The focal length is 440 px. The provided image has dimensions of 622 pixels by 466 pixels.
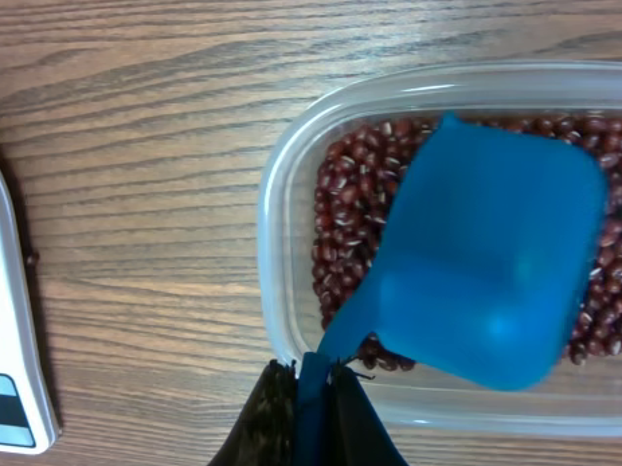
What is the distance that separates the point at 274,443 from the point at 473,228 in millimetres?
85

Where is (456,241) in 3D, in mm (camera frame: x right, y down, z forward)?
(41, 2, 122)

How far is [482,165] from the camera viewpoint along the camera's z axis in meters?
0.128

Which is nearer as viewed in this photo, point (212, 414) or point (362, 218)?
point (362, 218)

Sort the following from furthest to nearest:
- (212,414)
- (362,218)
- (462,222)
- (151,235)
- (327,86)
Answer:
(212,414)
(151,235)
(327,86)
(362,218)
(462,222)

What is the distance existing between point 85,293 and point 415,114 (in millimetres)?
202

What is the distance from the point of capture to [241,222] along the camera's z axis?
0.220 m

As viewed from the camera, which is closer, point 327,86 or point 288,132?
point 288,132

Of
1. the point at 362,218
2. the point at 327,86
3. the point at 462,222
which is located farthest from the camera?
the point at 327,86

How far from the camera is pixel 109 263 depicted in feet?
0.780

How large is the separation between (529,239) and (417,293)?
34 mm

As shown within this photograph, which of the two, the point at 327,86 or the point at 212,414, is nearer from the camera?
the point at 327,86

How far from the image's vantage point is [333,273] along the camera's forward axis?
16.8 centimetres

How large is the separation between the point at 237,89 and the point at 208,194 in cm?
5.3

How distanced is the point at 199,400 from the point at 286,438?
0.210m

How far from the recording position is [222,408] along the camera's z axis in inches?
9.88

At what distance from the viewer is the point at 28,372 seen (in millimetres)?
243

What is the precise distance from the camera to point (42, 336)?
0.845 feet

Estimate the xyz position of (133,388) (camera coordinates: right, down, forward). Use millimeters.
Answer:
(-104, 91, 257)

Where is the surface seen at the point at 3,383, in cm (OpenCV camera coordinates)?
(-17.1, 8.4, 24.5)

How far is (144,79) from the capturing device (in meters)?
0.209

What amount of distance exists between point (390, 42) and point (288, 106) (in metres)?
0.053

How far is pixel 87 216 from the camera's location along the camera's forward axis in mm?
233
